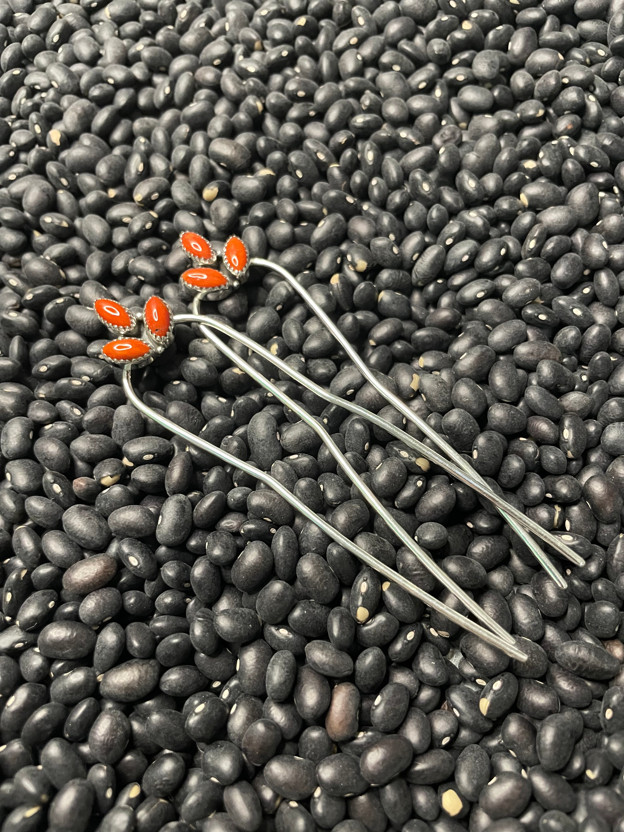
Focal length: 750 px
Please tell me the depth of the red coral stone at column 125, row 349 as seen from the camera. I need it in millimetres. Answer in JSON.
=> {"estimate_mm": 157}
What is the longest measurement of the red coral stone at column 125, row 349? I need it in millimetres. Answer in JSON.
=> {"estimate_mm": 10}
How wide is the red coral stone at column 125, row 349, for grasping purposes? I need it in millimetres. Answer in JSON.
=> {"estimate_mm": 5}
